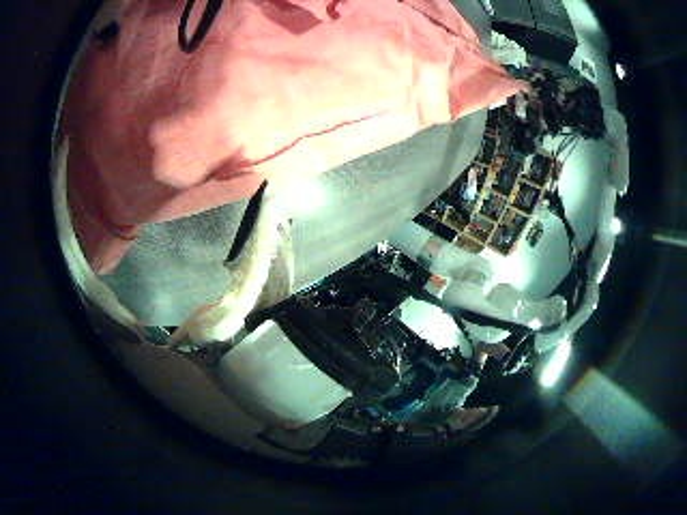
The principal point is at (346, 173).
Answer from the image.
Q: Please report the distance between the lens and the surface at column 299, row 228. Measure in meters. No need to be exact.
A: 0.16
Q: Could you work out the distance between the surface at column 451, row 181 and the surface at column 299, row 228, in meters? No need to be exact.
A: 0.48
Q: Distance of the surface at column 398, row 226 from the lens, in meters? No need to be exact.
A: 0.30
